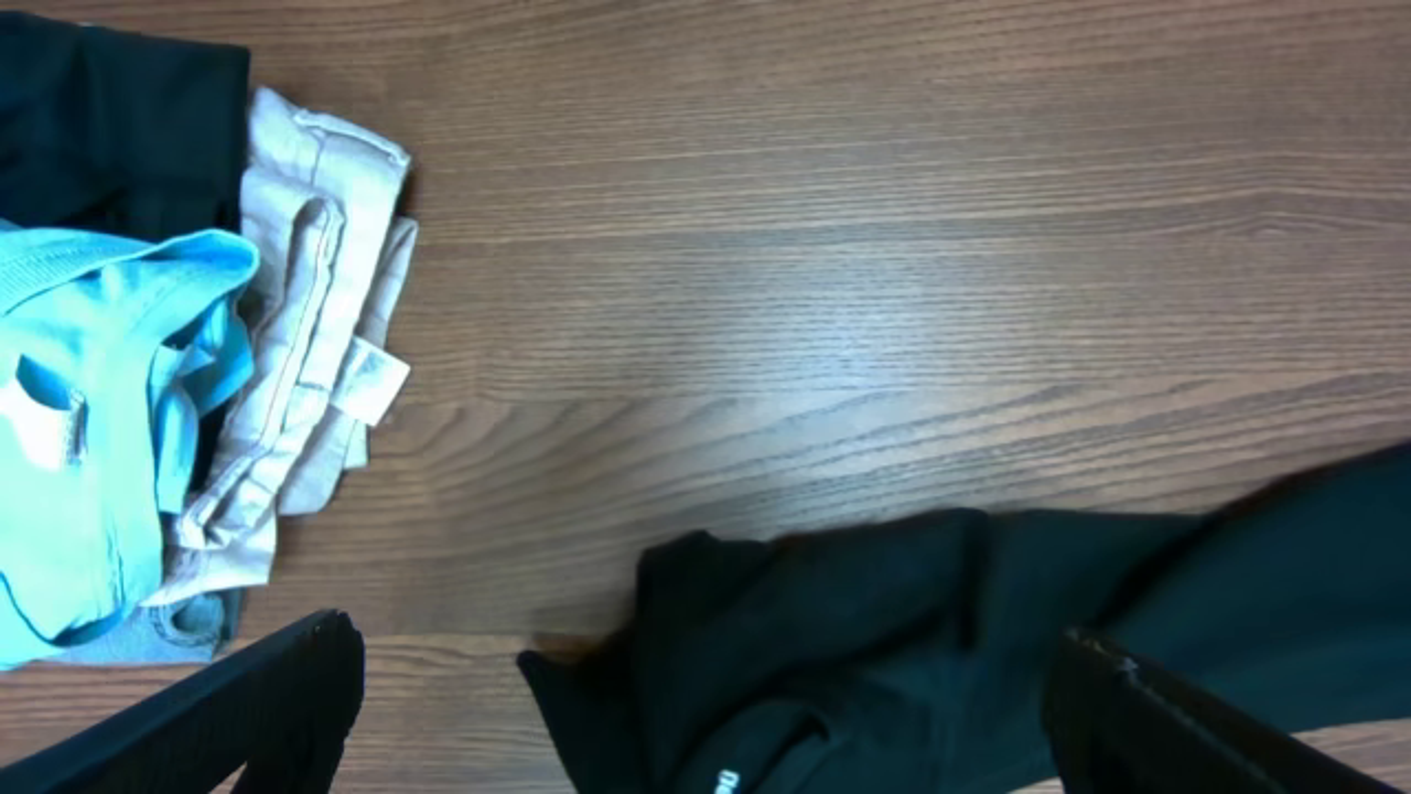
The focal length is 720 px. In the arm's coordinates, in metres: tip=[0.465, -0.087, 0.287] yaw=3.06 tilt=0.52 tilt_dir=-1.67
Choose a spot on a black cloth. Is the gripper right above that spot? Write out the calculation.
Black cloth: pixel (825, 662)
Going straight down, the gripper lands at: (697, 498)
Gap right in the image ≈ 0.068 m
Gap up in the image ≈ -0.084 m
Image right, in the arm's axes = (cos(yaw), sin(yaw)) = (cos(3.06), sin(3.06)) = (-0.997, 0.082)
Image up, in the arm's axes = (-sin(yaw), cos(yaw)) = (-0.082, -0.997)
Move = gap right × image right + gap up × image up = 0.068 × (-0.997, 0.082) + (-0.084) × (-0.082, -0.997) = (-0.061, 0.089) m
Goal = tip + move = (0.465, -0.087) + (-0.061, 0.089) = (0.404, 0.002) m
Length of the move = √((-0.061)² + 0.089²) = 0.108 m
Lined up (within 0.02 m)? 0.108 ≥ 0.02, so no
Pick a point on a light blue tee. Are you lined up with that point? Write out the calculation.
Light blue tee: pixel (124, 342)
Going straight down, the gripper lands at: (697, 498)
Gap right in the image ≈ -0.206 m
Gap up in the image ≈ 0.061 m
Image right, in the arm's axes = (cos(yaw), sin(yaw)) = (cos(3.06), sin(3.06)) = (-0.997, 0.082)
Image up, in the arm's axes = (-sin(yaw), cos(yaw)) = (-0.082, -0.997)
Move = gap right × image right + gap up × image up = -0.206 × (-0.997, 0.082) + 0.061 × (-0.082, -0.997) = (0.200, -0.078) m
Goal = tip + move = (0.465, -0.087) + (0.200, -0.078) = (0.665, -0.165) m
Length of the move = √(0.200² + (-0.078)²) = 0.215 m
Lined up (within 0.02 m)? 0.215 ≥ 0.02, so no
